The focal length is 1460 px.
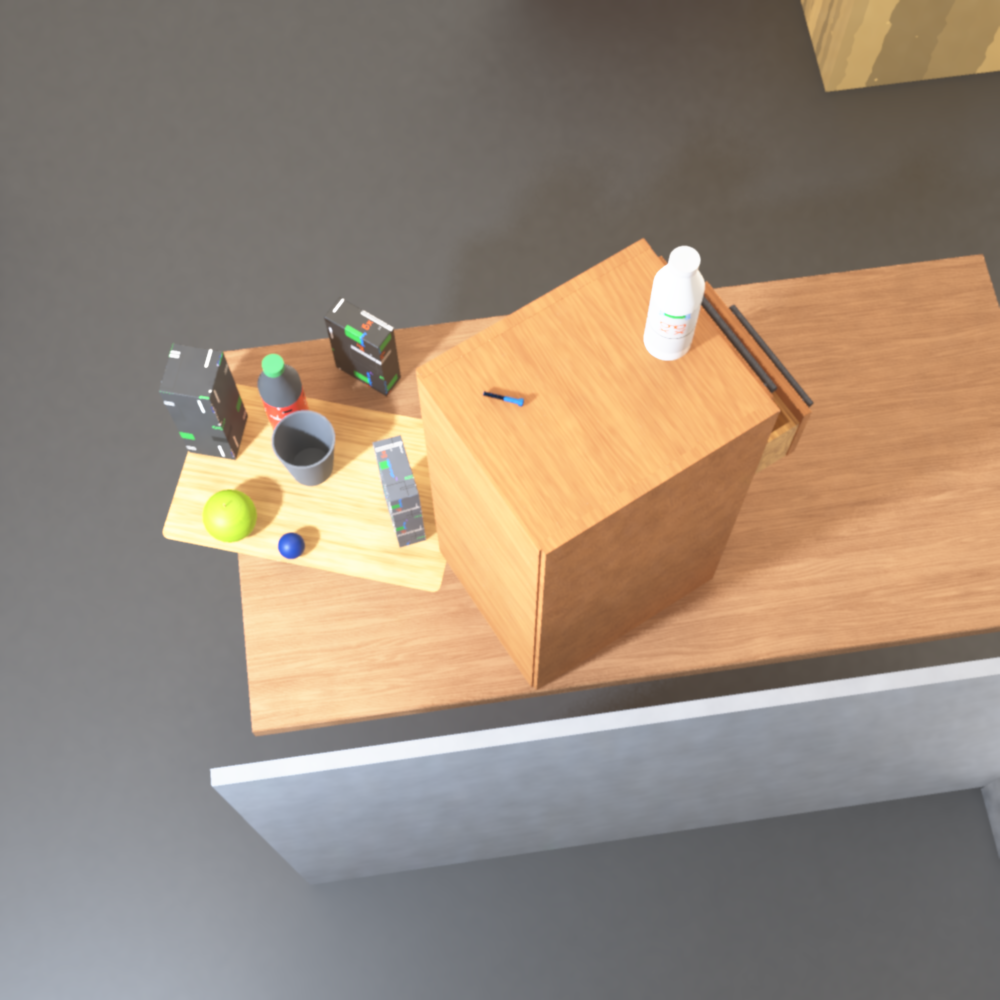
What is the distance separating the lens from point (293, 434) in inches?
84.25

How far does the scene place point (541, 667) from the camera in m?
1.948

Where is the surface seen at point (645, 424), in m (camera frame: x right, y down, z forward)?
(0.157, -0.082, 1.580)

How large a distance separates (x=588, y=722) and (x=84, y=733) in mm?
1267

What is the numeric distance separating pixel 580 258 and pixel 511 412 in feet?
4.903

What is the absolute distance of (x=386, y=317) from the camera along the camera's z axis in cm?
296.8

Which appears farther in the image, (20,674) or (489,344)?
(20,674)

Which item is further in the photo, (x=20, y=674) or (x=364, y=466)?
(x=20, y=674)

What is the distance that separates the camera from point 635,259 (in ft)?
5.434

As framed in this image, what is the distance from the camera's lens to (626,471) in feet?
5.117

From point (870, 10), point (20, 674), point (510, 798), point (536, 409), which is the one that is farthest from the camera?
point (870, 10)

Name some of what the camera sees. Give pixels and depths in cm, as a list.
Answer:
- cup (305, 446): 217.9 cm
- ball (291, 545): 209.1 cm

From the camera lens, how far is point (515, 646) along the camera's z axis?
1.984m

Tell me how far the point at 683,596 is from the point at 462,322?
0.551 meters

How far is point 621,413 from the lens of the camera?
1.585 m

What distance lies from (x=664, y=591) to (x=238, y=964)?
3.528ft

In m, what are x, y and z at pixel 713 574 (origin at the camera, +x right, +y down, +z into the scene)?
(0.305, 0.107, 2.091)

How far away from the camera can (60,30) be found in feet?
10.636
